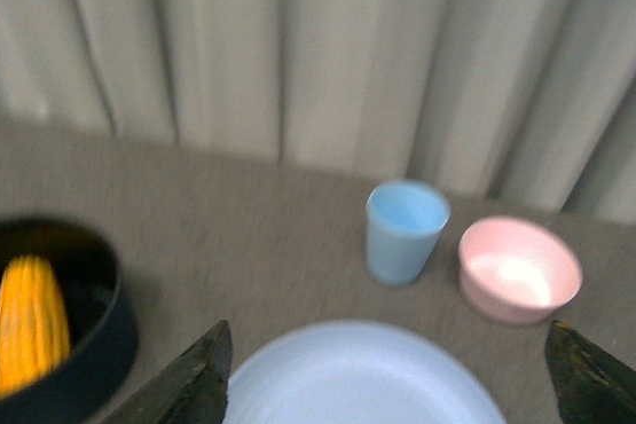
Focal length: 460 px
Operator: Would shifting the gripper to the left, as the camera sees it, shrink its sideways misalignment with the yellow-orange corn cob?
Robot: yes
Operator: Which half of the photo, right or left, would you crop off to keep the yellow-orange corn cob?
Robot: right
